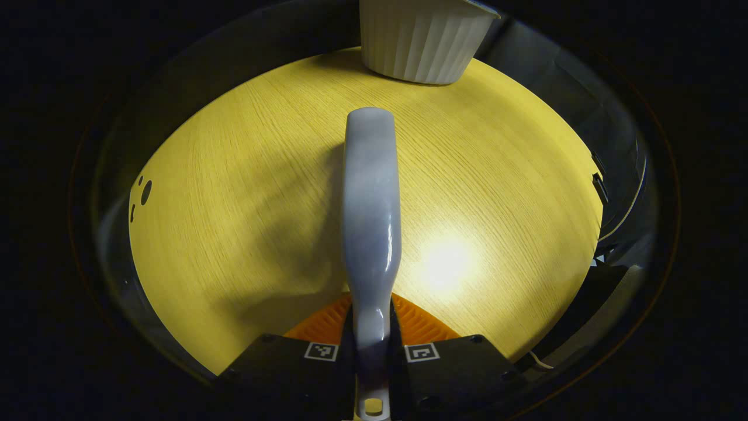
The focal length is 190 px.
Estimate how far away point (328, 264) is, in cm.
12.7
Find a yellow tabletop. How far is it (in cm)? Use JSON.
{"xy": [234, 204], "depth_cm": 13.1}
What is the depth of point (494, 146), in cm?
17.5
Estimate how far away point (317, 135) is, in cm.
15.6
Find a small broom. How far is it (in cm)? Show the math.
Pixel: (371, 204)
Opposite edges: (345, 264), (399, 264)
Apparent size = 399 - 345 = 54 px
Physical size ≈ 2.7 cm
Distance from the camera = focal length × physical size / apparent size = 190 × 2.7 / 54 = 9.5 cm
